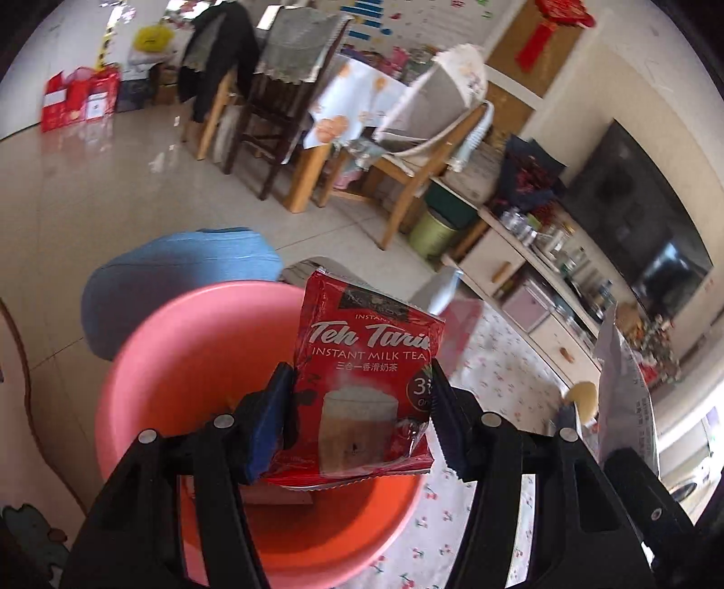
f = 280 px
Operator: From the camera's point of view, how much farther is the surface at (456, 106) than the surface at (334, 350), in mm? A rough figure will do.
Robot: Estimated 808 mm.
Operator: Measure the straight-line distance from the surface at (531, 236) to the surface at (541, 324). (in mm) A rough figure will do.
Robot: I'd say 466 mm.
Operator: Estimate how far the surface at (290, 134) lies from the surface at (135, 368) in the physical scene. (in mm) A rough figure will do.
Robot: It's about 1179 mm.
